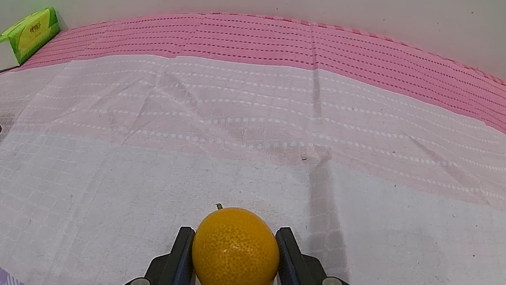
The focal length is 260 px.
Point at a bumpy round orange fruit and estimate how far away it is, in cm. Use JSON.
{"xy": [235, 249], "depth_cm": 9.2}
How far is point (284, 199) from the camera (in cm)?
14.0
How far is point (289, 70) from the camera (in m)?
0.23
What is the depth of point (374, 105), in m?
0.20
